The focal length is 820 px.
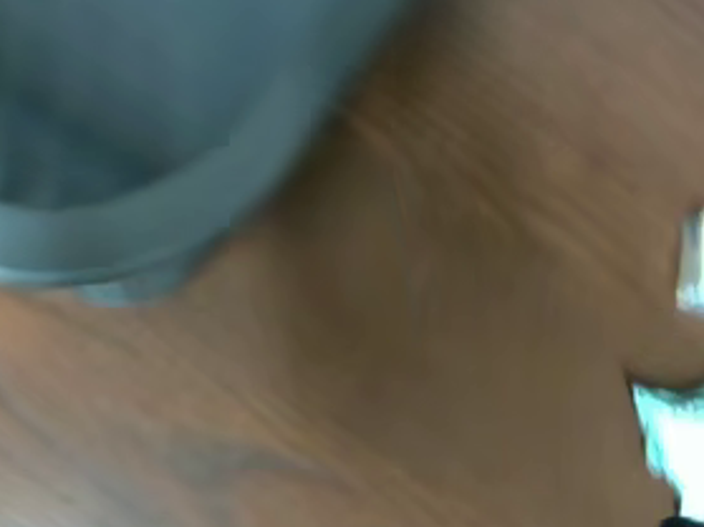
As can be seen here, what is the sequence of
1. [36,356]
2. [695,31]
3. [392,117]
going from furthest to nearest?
1. [695,31]
2. [392,117]
3. [36,356]

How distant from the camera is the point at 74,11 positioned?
470 millimetres

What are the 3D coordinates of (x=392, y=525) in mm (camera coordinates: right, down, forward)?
(20, 143, 452)

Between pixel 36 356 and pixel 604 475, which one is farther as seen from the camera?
pixel 604 475

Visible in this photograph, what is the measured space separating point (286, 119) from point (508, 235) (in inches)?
12.88

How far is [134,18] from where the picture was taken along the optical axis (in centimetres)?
47.7

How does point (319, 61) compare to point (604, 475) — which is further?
point (604, 475)

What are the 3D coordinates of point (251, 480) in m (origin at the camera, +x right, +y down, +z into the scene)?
(-0.056, 0.119, 0.444)

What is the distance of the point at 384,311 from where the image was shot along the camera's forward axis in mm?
485

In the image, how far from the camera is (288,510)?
1.453 feet

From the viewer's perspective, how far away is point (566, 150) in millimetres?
537

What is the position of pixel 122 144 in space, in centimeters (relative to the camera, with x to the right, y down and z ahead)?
(-13.1, -6.7, 45.2)

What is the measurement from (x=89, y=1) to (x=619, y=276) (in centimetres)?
35.8

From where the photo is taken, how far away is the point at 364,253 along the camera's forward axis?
1.615ft

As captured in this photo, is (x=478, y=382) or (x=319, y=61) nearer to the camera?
(x=319, y=61)

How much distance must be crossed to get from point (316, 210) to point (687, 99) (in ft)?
0.840

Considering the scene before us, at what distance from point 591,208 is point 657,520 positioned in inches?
7.31

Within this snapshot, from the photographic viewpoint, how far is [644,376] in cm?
50.4

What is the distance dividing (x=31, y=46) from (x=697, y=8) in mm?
435

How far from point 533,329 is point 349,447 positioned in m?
0.131

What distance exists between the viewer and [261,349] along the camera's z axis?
465 millimetres

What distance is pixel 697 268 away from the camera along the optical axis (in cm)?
50.1

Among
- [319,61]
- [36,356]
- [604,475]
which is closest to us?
[319,61]
